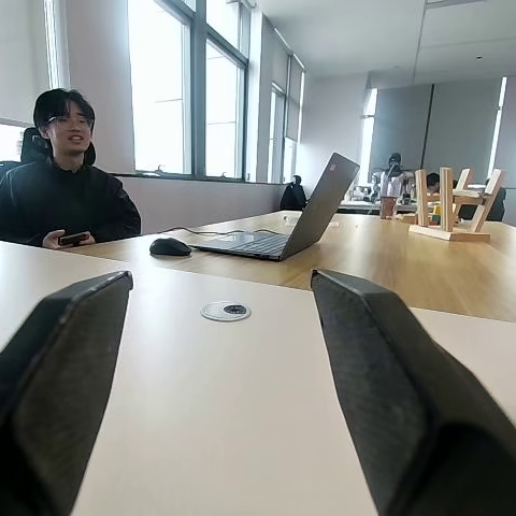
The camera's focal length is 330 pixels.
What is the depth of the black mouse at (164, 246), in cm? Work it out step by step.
Actual size: about 8.9 cm
Edge pixels: (151, 246), (188, 246)
Size in pixels = 188 - 151 = 37 px
Depth = focal length * actual size / size in pixels = 330 * 8.9 / 37 = 79.4 cm
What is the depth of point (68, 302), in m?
0.069
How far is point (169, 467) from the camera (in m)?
0.173
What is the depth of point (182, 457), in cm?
18.0
